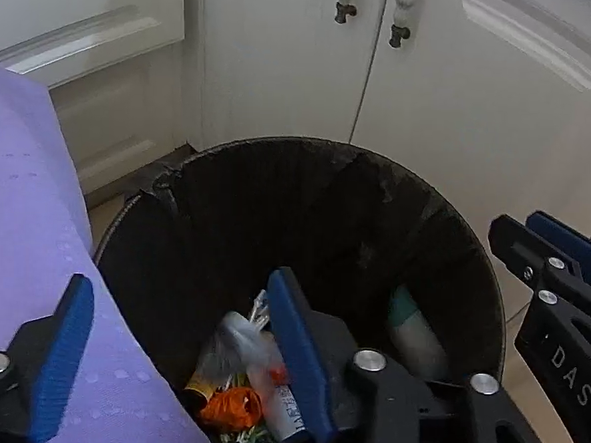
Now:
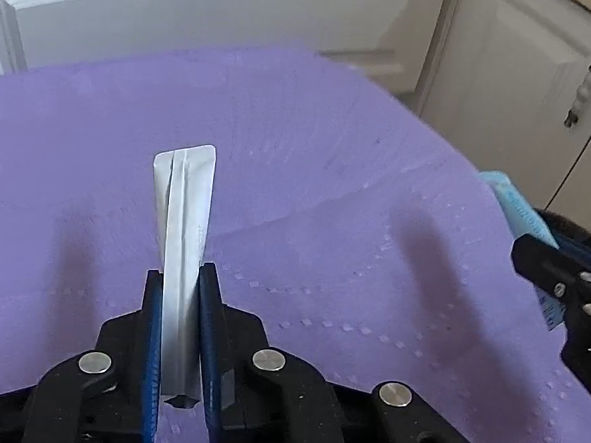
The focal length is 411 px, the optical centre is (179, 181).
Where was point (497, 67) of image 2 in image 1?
out of view
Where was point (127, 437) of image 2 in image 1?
on the gripper
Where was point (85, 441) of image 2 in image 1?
on the gripper
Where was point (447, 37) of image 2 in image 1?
out of view
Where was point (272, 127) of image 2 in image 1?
out of view
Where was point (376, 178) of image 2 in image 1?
out of view
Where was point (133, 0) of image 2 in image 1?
out of view
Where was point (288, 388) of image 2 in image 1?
on the gripper
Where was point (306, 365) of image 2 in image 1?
on the gripper
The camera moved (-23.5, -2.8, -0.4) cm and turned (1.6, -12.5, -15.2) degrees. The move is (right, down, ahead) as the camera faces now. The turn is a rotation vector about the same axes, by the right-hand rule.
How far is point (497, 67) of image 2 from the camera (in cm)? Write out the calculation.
Match in image 1: out of view, so can't triangulate
Estimated depth ≈ 51.4 cm
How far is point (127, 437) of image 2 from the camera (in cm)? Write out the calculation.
Match in image 1: it moves with the camera, so can't triangulate
Estimated depth ≈ 6.4 cm
